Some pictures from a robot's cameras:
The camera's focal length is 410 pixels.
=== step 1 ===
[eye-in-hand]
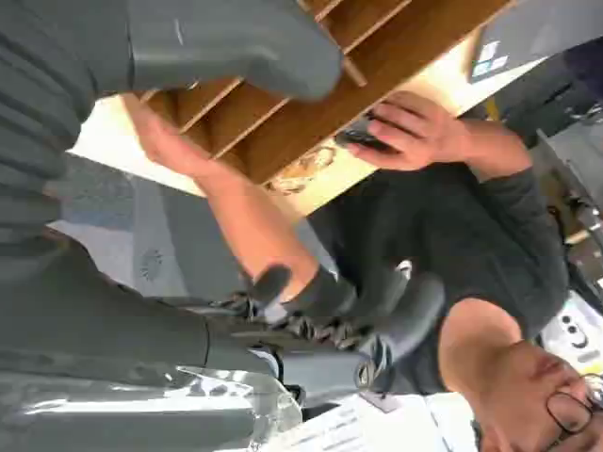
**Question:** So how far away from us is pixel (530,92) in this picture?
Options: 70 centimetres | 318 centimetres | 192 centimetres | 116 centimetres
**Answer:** 192 centimetres

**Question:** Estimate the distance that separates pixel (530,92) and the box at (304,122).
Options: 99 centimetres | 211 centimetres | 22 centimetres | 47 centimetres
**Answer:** 211 centimetres

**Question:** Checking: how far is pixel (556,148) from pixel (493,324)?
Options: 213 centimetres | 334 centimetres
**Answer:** 213 centimetres

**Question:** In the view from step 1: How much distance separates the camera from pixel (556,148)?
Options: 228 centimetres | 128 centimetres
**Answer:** 228 centimetres

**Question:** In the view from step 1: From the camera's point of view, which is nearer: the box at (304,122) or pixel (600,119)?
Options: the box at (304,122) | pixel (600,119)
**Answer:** the box at (304,122)

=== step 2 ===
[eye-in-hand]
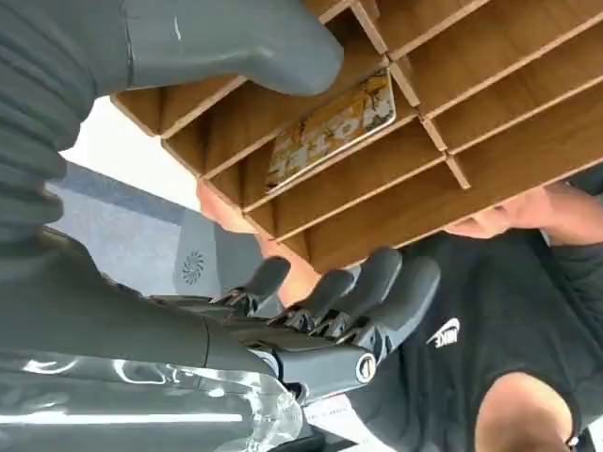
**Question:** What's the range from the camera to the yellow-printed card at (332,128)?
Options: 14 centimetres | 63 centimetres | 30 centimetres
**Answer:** 14 centimetres

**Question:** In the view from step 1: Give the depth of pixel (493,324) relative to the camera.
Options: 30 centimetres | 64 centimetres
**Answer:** 64 centimetres

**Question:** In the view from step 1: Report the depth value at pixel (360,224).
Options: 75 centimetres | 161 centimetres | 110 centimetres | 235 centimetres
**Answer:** 75 centimetres

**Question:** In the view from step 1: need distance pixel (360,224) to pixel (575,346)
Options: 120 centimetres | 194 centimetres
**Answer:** 120 centimetres

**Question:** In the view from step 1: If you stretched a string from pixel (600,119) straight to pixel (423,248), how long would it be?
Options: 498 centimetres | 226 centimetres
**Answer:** 226 centimetres

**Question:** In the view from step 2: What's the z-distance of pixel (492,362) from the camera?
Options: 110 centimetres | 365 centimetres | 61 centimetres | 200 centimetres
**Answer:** 61 centimetres

